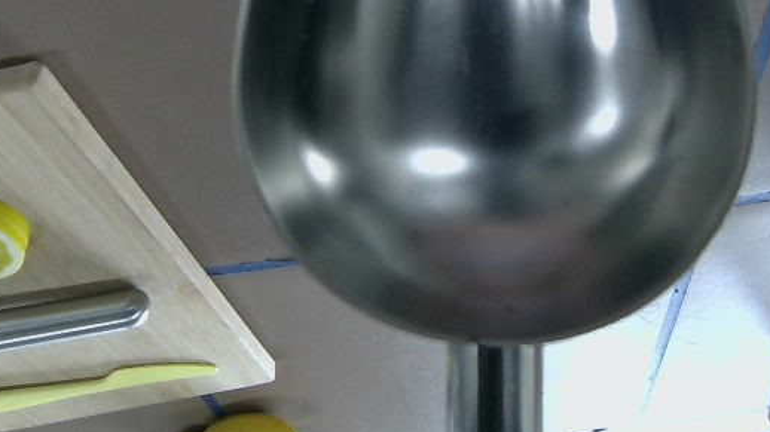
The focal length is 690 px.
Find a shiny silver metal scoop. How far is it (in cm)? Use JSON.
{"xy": [497, 88], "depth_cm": 9.6}
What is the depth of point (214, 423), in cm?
60.7
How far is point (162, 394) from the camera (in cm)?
53.0
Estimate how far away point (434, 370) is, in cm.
59.4
